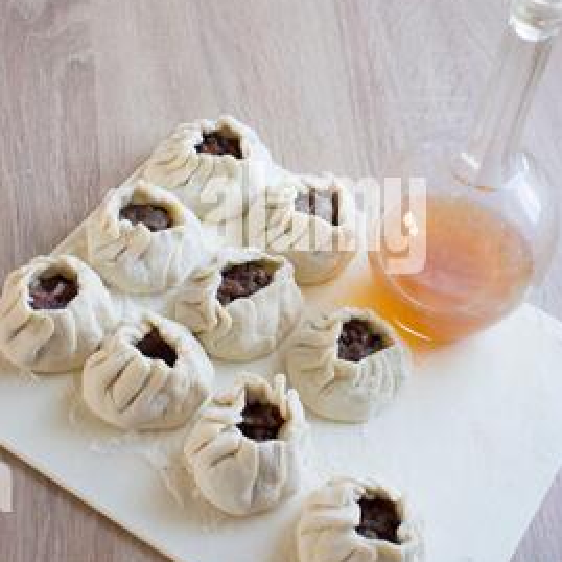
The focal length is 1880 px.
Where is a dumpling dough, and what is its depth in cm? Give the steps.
Pixel: (249, 446)
Edge pixels: (222, 510), (281, 377)
Size in pixels = √((281 − 222)² + (510 − 377)²) = 145 px
Actual size ≈ 6.1 cm
Depth = focal length × actual size / size in pixels = 1880 × 6.1 / 145 = 79.1 cm
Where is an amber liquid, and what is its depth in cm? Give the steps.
Pixel: (452, 272)
Edge pixels: (372, 308), (523, 239)
Size in pixels = √((523 − 372)² + (308 − 239)²) = 166 px
Actual size ≈ 7.5 cm
Depth = focal length × actual size / size in pixels = 1880 × 7.5 / 166 = 84.9 cm
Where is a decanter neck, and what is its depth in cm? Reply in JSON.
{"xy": [533, 19], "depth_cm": 77.7}
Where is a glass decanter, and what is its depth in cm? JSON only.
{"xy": [492, 174], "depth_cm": 84.6}
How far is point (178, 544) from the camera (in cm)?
77.3
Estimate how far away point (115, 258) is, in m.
0.847
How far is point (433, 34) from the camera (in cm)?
103.9
